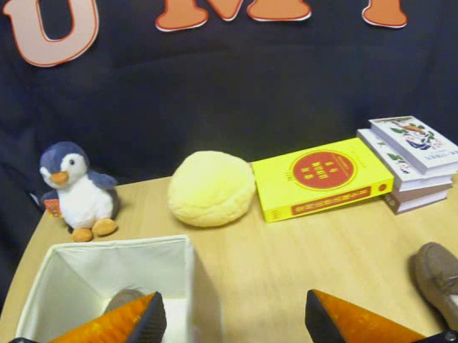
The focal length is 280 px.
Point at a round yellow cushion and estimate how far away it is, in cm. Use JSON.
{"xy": [211, 189], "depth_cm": 46.1}
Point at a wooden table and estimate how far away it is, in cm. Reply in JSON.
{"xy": [310, 251], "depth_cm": 44.5}
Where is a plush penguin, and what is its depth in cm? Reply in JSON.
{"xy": [78, 190], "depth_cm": 47.9}
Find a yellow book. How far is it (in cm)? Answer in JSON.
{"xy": [320, 180], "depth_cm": 52.2}
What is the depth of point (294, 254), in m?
0.45
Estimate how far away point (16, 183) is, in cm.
71.8
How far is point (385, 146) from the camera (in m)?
0.58
